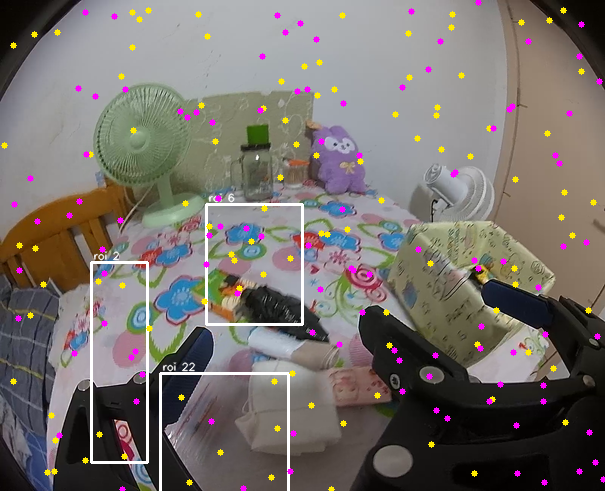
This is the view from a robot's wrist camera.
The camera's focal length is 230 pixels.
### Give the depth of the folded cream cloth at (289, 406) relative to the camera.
16.1 centimeters.

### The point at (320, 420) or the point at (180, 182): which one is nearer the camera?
The point at (320, 420).

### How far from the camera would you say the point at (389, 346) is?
7.4 centimeters.

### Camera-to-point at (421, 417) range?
4.2 centimeters.

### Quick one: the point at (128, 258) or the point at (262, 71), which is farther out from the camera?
The point at (262, 71).

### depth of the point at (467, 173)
67.8 centimeters.

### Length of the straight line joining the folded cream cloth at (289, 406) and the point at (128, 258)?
40.8 centimeters.

